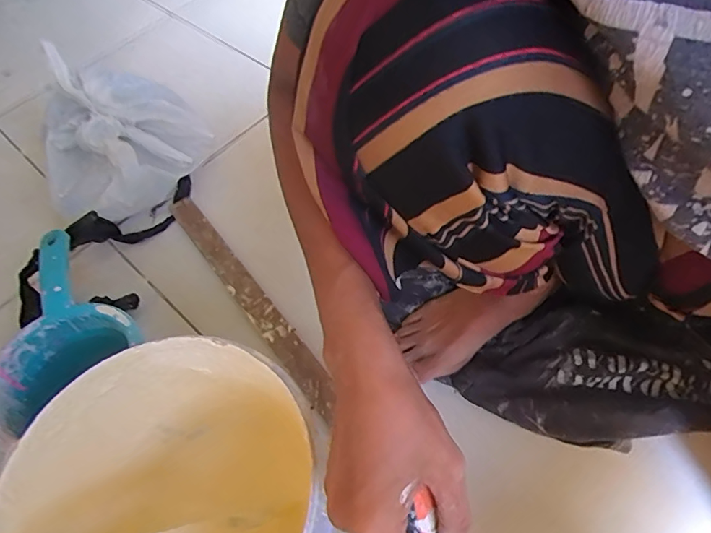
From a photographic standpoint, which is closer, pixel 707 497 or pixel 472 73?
pixel 472 73

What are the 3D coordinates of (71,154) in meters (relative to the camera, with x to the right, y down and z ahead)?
(-0.409, -0.161, 0.681)

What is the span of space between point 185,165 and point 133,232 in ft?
0.399

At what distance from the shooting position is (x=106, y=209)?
0.638 meters

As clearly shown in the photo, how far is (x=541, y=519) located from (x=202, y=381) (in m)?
0.339

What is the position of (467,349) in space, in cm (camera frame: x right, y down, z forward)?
(12.1, 9.0, 51.0)

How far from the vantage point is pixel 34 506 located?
32.6cm

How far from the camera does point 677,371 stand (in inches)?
18.80

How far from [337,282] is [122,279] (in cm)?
45.9

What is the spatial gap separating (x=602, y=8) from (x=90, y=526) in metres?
0.479

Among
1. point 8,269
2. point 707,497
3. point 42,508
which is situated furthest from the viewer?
point 8,269

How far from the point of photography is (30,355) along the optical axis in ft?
1.519

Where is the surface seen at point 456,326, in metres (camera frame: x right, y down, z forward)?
(0.109, 0.064, 0.509)

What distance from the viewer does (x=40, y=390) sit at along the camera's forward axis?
1.562 feet

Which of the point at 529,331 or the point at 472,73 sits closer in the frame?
the point at 472,73

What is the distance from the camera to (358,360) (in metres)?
0.264

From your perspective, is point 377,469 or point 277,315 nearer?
point 377,469

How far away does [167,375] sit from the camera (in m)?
0.393

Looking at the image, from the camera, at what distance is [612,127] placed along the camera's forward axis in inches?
8.59

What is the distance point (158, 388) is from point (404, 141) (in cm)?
32.0

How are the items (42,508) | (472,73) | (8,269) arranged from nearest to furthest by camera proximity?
(472,73) < (42,508) < (8,269)

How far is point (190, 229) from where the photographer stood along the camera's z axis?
0.645 metres

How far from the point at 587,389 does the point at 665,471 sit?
0.097 metres
